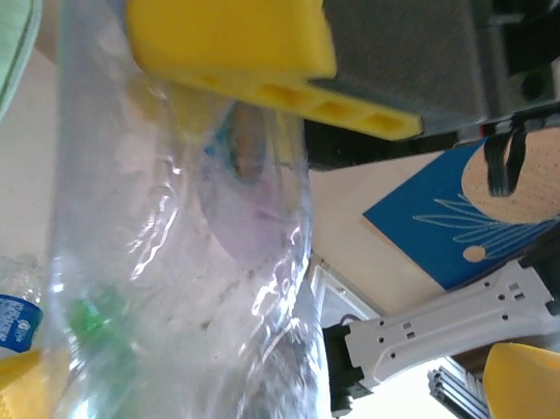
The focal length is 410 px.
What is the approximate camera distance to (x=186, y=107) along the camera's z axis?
3.24 inches

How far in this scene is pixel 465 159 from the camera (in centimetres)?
61.8

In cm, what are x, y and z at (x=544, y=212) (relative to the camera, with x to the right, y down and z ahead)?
(41.1, 0.4, 63.7)

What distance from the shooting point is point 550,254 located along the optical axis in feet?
1.228

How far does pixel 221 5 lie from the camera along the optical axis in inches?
2.65

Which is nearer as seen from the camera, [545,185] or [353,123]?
[353,123]

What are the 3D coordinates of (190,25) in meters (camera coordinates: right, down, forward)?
(-0.015, -0.032, 0.070)

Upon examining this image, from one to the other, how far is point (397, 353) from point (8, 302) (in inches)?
13.99

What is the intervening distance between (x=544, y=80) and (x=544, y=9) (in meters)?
0.015

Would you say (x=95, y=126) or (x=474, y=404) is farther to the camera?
(x=474, y=404)

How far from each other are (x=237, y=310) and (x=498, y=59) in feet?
0.243

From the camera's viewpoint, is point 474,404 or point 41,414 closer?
point 41,414

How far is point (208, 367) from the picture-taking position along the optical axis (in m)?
0.082

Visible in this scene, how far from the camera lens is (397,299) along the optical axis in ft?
2.625

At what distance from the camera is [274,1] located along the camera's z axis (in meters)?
0.064

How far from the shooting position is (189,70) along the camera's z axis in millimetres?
72

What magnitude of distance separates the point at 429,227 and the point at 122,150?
0.685 metres

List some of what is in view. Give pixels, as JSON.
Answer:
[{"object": "clear plastic bottle", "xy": [178, 278]}]
